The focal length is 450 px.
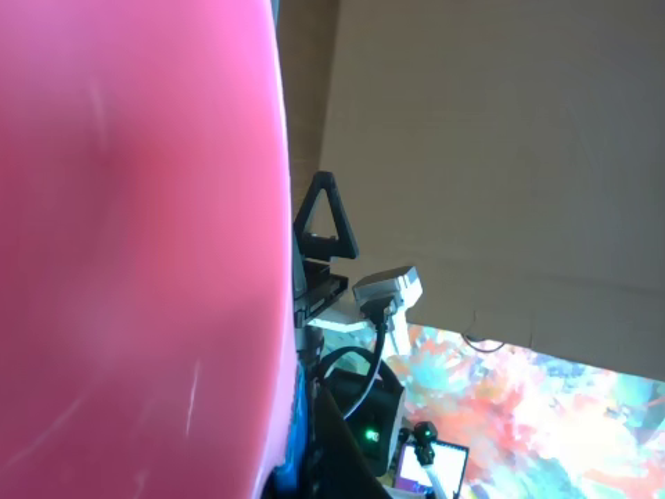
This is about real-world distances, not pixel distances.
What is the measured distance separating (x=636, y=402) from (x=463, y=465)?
825 millimetres

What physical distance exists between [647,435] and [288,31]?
2394 mm

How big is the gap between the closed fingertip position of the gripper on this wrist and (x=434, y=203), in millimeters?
771

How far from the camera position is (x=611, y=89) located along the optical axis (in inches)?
28.86

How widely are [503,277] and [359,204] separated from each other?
0.29 metres

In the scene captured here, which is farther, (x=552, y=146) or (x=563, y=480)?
(x=563, y=480)

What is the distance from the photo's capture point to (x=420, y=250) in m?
0.85

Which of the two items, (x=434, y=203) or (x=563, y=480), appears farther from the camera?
(x=563, y=480)

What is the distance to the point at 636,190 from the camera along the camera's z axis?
740 millimetres

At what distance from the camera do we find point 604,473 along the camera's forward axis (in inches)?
85.74

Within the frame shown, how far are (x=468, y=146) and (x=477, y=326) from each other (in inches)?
12.67

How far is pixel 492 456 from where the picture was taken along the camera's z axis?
7.167 ft

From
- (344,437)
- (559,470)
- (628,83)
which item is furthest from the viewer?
(559,470)

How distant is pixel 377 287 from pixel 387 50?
0.63 m

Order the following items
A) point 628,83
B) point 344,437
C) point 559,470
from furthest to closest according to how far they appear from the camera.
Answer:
point 559,470 → point 628,83 → point 344,437

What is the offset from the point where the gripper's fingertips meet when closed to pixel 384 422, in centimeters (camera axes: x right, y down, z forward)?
(4.6, 9.1, 23.3)

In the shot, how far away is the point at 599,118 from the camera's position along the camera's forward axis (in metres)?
0.74

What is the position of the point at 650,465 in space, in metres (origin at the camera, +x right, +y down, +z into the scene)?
(1.429, 0.973, 2.137)

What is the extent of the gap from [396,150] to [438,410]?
1.74 meters

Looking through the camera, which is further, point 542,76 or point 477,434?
point 477,434

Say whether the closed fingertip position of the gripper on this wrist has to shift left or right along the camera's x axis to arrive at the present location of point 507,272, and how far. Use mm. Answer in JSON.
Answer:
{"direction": "right", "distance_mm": 312}

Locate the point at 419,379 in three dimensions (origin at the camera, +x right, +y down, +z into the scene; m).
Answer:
(0.419, 0.636, 2.244)

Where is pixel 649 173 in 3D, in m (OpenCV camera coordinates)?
(0.487, -0.117, 0.733)

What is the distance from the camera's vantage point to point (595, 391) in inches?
85.46

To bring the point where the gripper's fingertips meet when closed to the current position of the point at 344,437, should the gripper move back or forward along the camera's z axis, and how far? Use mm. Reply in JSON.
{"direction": "back", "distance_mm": 24}

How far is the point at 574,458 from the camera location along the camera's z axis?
220.4 cm

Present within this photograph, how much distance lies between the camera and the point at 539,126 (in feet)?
2.52
